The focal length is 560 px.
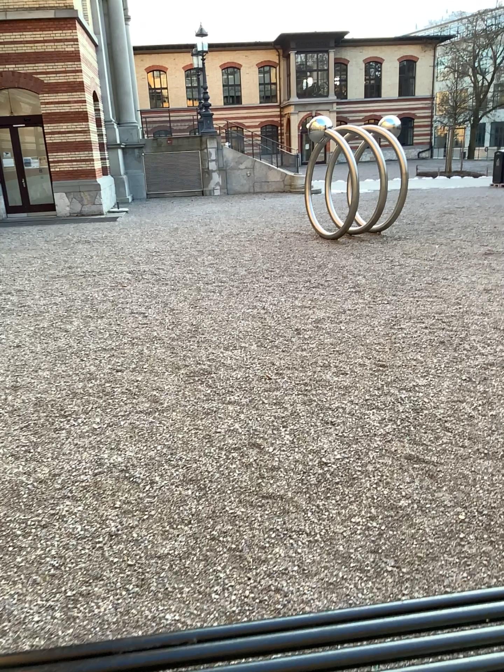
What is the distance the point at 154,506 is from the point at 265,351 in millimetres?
2188

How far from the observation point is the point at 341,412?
357 centimetres

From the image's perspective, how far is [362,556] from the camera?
90.2 inches

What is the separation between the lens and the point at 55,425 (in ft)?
11.6

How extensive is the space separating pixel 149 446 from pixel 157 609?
4.09 feet

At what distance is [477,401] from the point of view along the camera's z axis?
12.0 ft

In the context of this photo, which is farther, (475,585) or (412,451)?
(412,451)

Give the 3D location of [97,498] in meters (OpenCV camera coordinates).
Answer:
(-0.76, 0.84, 2.74)

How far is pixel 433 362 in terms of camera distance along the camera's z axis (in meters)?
4.30

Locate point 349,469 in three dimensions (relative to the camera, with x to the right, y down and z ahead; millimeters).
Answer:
(515, 741, 2920)

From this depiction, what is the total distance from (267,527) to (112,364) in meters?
2.41

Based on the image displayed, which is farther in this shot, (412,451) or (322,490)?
(412,451)

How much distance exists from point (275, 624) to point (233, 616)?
0.69 metres

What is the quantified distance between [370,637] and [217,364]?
3.15 m

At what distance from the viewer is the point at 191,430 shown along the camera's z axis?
3.40m

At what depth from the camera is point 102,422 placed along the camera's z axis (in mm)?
3543

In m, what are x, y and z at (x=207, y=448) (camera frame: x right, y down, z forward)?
(-0.25, 0.69, 3.18)

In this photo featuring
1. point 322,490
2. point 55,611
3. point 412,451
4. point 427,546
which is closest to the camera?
point 55,611

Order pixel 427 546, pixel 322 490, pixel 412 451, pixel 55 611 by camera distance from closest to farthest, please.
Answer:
pixel 55 611 → pixel 427 546 → pixel 322 490 → pixel 412 451

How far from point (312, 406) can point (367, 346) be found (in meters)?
1.23

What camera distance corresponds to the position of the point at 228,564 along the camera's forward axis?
2.28 m

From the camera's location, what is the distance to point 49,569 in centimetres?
229
